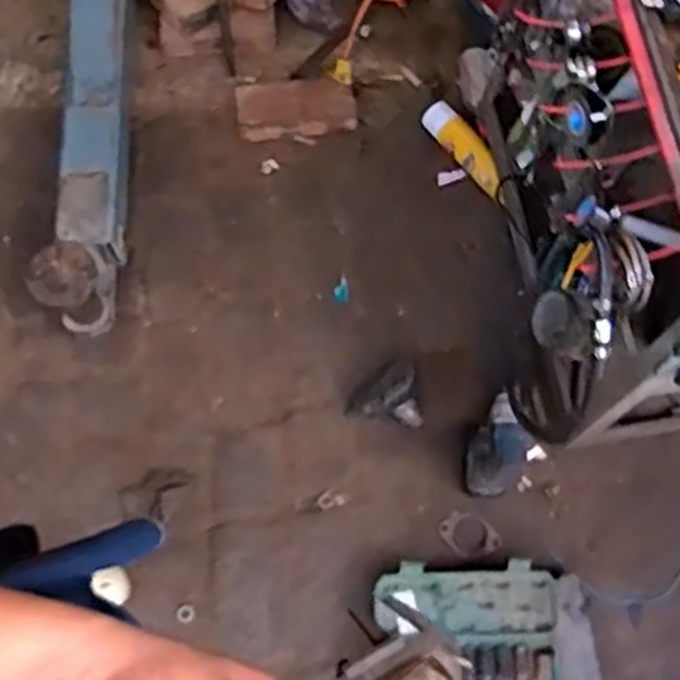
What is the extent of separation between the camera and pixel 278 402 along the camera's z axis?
5.029 feet

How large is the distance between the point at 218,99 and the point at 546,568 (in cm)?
108.0

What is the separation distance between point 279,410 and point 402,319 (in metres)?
0.282

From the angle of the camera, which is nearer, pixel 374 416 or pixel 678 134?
pixel 678 134

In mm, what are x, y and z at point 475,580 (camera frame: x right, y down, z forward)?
(216, 379, 1362)

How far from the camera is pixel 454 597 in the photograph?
4.448 ft

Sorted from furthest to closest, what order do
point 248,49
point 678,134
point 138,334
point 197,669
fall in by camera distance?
point 248,49 > point 138,334 > point 678,134 > point 197,669

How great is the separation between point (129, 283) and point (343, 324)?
0.391m

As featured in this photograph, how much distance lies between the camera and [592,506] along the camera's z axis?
147.8 centimetres

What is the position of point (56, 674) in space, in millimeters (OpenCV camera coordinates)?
(-126, 150, 406)

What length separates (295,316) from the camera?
1.585 meters

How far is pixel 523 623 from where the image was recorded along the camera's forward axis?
4.375ft

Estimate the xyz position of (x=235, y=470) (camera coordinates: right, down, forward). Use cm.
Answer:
(-17.3, 22.0, 148.6)

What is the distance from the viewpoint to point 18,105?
5.681 feet

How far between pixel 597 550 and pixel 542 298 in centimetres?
66.9

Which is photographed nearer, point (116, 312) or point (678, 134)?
point (678, 134)

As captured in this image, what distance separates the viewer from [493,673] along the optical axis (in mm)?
1312

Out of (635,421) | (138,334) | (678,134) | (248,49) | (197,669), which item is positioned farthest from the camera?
(248,49)

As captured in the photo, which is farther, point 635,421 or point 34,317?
point 34,317

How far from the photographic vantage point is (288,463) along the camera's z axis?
1491 millimetres

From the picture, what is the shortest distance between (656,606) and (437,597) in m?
0.382

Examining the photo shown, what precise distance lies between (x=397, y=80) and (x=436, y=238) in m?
0.347

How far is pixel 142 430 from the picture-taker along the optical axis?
150.7 centimetres
